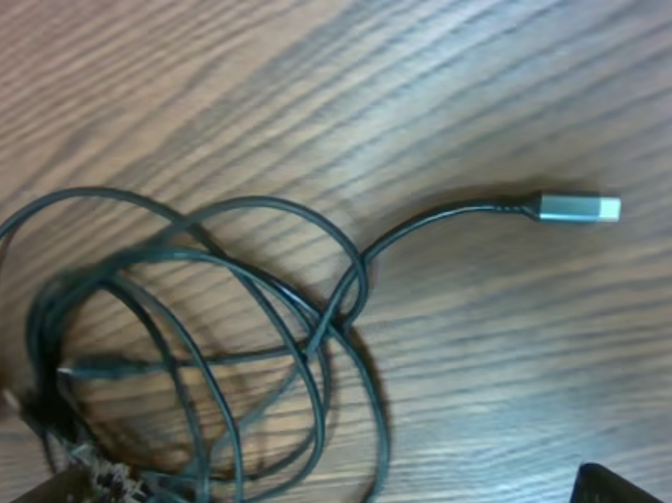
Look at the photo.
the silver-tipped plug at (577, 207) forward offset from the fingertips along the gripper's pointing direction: 4.6 inches.
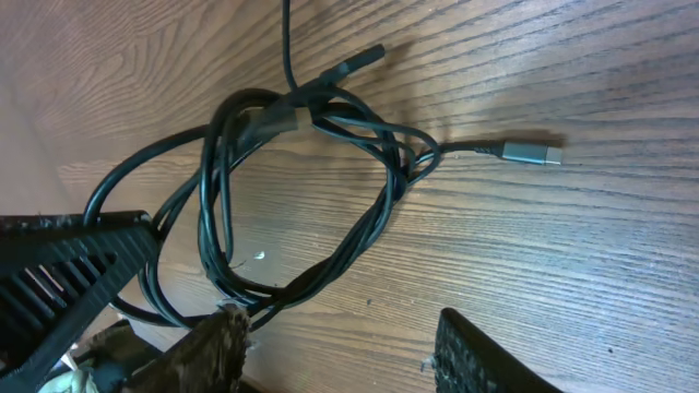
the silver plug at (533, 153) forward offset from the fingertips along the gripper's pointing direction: 4.1 inches.
